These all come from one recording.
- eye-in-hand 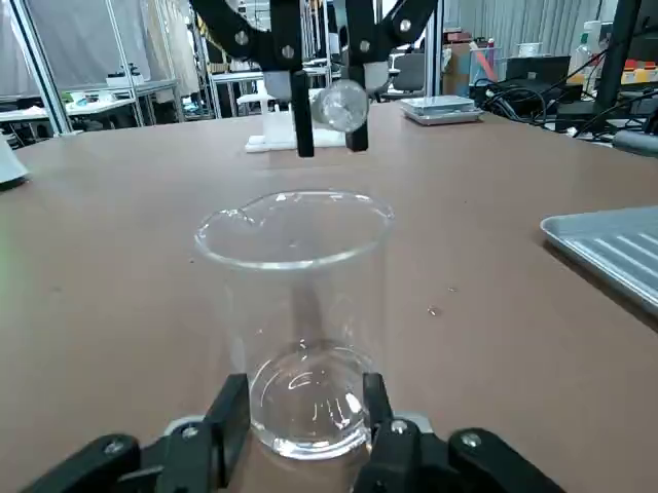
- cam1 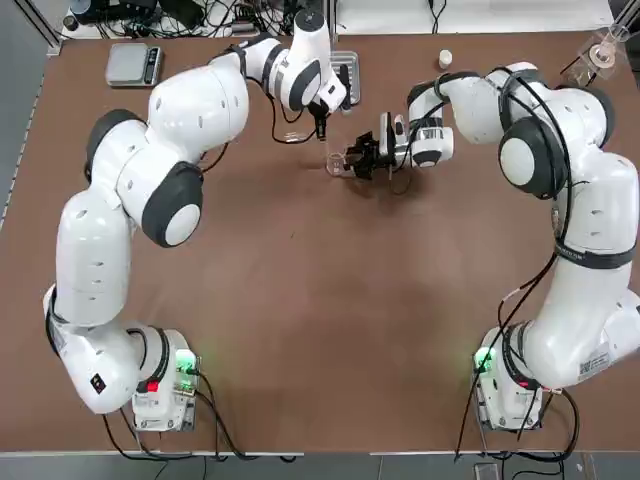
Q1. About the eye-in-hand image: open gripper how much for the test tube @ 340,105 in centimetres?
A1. 3.4

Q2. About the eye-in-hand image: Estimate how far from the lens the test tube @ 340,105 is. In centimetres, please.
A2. 24.0

